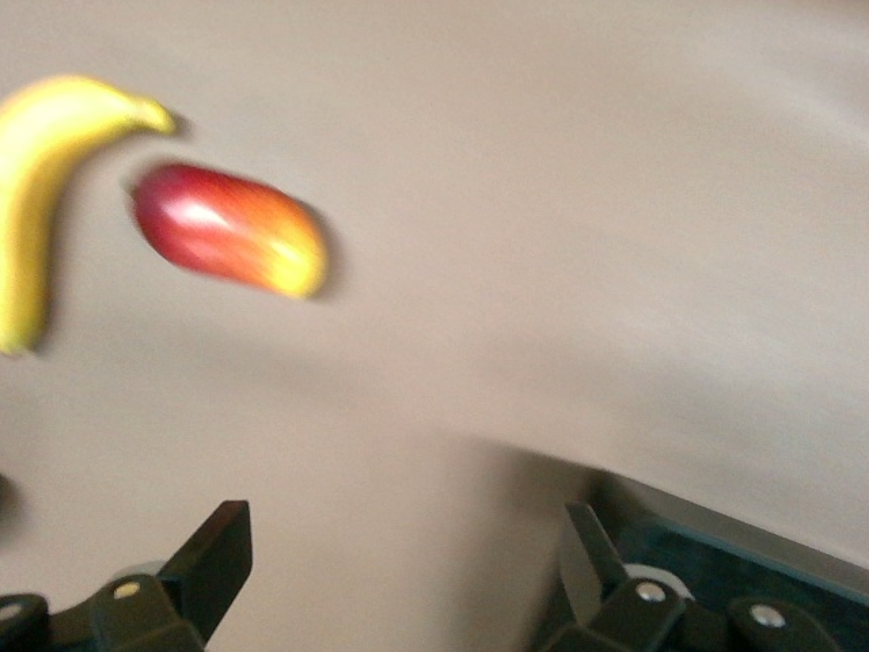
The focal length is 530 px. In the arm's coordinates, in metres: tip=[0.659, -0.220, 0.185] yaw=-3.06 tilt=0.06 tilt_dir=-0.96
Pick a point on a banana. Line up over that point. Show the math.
Banana: at (59, 118)
Going straight down, the gripper lands at: (432, 413)
Error right in the image: about -0.225 m
Error up in the image: about 0.191 m
Image right, in the arm's axes = (cos(yaw), sin(yaw)) = (cos(-3.06), sin(-3.06)) = (-0.997, -0.082)
Image up, in the arm's axes = (-sin(yaw), cos(yaw)) = (0.082, -0.997)
Move = error right * image right + error up * image up = -0.225 * (-0.997, -0.082) + 0.191 * (0.082, -0.997) = (0.240, -0.172) m
Target = tip + move = (0.659, -0.220) + (0.240, -0.172) = (0.899, -0.392) m
Length of the move = sqrt(0.240^2 + (-0.172)^2) = 0.295 m
Lined up already (within 0.02 m)? 0.295 >= 0.02, so no
